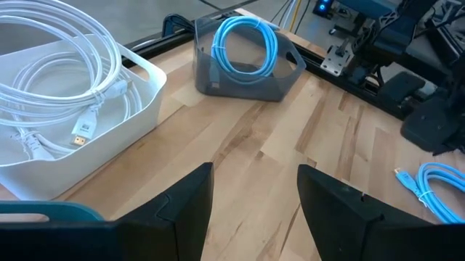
the white bin at pixel (65,109) lateral displacement (millimeters) = 201 to the left
end effector to the white bin at pixel (65,109) axial (millimeters) = 160
